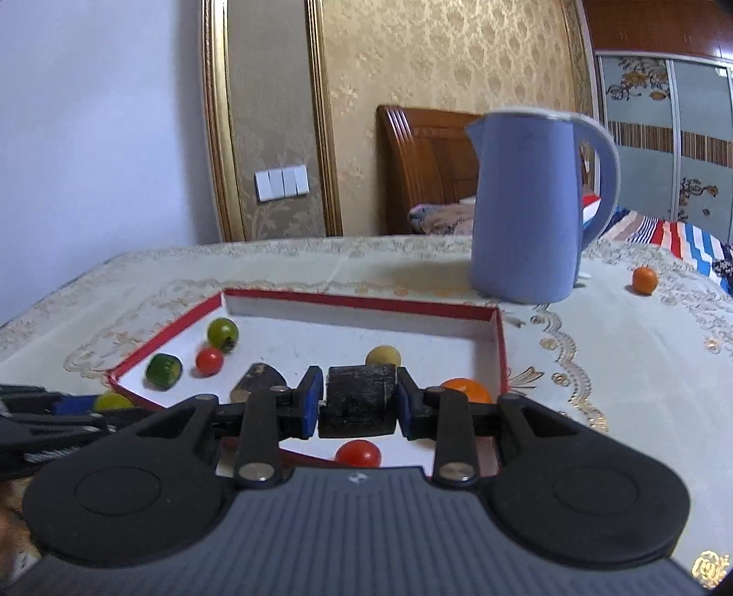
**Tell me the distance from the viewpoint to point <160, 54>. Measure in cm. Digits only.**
76.2

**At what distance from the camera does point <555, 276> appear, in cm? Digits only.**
36.8

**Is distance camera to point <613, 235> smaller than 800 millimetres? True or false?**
false

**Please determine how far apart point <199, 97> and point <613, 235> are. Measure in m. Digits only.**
1.800

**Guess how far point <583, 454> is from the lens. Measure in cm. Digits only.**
5.3

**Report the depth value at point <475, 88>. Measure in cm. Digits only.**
142.4

